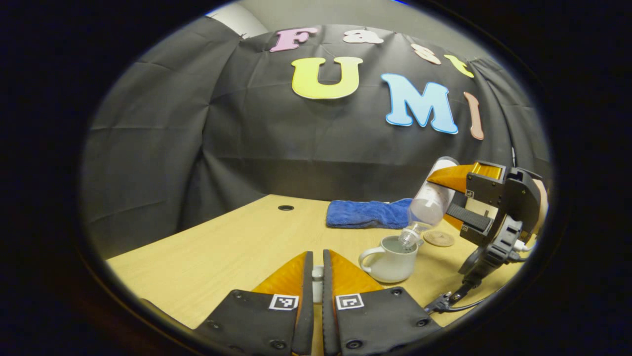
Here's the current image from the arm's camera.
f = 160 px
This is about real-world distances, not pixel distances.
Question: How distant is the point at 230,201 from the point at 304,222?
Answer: roughly 49.3 cm

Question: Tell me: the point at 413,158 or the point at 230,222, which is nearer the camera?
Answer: The point at 230,222 sits closer.

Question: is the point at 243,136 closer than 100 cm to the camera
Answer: Yes

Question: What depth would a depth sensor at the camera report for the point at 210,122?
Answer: That's 65.6 cm.

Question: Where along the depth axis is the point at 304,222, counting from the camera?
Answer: Close to 44.1 cm.

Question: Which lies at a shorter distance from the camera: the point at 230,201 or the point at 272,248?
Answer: That would be the point at 272,248.

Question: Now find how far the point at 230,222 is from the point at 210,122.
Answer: My estimate is 64.5 cm.

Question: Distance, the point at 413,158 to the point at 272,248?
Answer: Around 63.5 cm.

